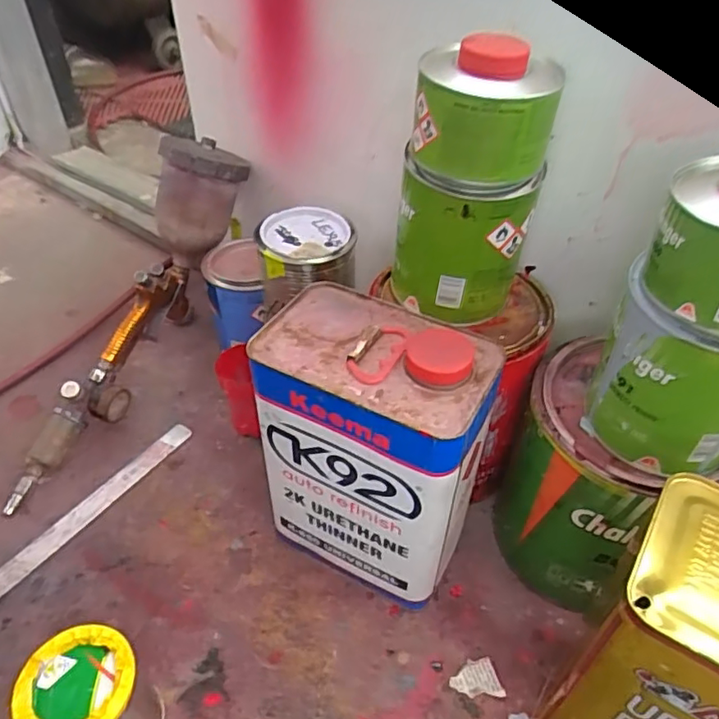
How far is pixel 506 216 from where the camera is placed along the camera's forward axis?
43.3cm

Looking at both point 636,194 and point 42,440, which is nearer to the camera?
point 636,194

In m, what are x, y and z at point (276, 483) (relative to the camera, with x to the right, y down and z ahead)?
(-0.073, 0.108, 0.513)

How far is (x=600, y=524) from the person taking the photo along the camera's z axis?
1.468 ft

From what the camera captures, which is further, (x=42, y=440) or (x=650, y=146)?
(x=42, y=440)

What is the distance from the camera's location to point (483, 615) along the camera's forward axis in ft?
1.753

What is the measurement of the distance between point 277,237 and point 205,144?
0.696 feet

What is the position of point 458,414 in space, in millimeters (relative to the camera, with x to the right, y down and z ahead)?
(64, 36, 379)

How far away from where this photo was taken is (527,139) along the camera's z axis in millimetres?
400

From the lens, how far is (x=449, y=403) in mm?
387

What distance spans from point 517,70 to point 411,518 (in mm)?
323

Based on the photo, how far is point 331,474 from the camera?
0.450m

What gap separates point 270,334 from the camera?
431mm

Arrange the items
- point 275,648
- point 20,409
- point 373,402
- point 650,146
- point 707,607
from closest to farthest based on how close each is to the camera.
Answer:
point 707,607 < point 373,402 < point 650,146 < point 275,648 < point 20,409

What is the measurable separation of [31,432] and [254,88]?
0.516 meters

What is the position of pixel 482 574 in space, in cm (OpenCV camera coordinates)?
(11.8, 20.6, 56.2)

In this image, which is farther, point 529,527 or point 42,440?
point 42,440

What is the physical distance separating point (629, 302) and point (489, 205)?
0.386 feet

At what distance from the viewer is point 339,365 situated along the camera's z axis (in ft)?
1.342

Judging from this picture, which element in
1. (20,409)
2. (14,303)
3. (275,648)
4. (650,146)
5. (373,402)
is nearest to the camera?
(373,402)

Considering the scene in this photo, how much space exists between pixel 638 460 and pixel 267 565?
13.60 inches

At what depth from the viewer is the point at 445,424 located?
14.63 inches

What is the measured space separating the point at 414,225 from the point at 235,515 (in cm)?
34.4
